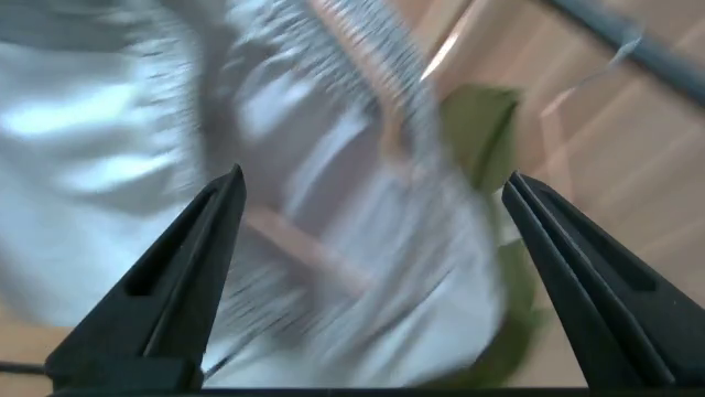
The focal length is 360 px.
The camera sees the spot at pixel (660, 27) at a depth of 411 millimetres.
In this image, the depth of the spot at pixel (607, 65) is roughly 450 millimetres.
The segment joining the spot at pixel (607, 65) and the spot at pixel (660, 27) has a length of 59 millimetres.
